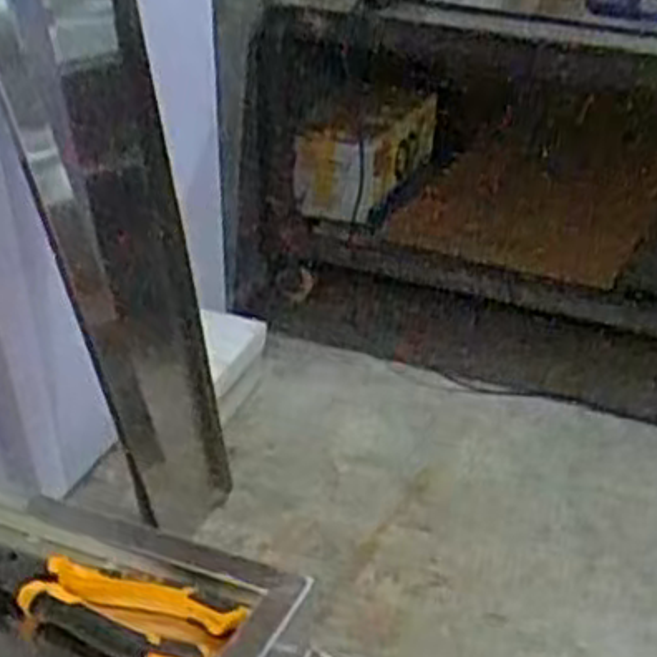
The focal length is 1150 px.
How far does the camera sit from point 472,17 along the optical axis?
2.416 m

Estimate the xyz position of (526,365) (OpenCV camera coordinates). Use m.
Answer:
(0.442, 0.088, 2.578)

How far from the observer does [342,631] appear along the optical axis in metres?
1.912

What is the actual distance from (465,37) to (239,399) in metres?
0.861

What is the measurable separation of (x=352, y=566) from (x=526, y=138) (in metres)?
0.967

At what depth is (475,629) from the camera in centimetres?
193.3

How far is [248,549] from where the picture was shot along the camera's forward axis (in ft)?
7.005

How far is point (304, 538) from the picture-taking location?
6.892ft

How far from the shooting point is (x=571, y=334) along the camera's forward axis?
2.543 m

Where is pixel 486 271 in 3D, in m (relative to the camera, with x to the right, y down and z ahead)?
(0.353, -0.121, 2.605)

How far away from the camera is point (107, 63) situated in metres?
2.210

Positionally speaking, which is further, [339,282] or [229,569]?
[339,282]

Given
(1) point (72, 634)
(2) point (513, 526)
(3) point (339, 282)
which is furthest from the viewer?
(3) point (339, 282)

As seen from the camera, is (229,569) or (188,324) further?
(188,324)

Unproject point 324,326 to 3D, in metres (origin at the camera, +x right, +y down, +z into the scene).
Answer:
(-0.011, -0.001, 2.915)

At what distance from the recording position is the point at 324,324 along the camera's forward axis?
9.544ft

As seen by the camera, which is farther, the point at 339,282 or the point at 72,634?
the point at 339,282

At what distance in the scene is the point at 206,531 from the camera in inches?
84.09

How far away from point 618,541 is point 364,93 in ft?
3.777

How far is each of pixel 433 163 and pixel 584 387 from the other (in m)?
0.599

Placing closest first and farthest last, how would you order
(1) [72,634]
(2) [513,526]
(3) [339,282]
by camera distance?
(1) [72,634] → (2) [513,526] → (3) [339,282]

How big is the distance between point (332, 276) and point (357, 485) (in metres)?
0.793

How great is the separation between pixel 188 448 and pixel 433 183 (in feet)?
2.634
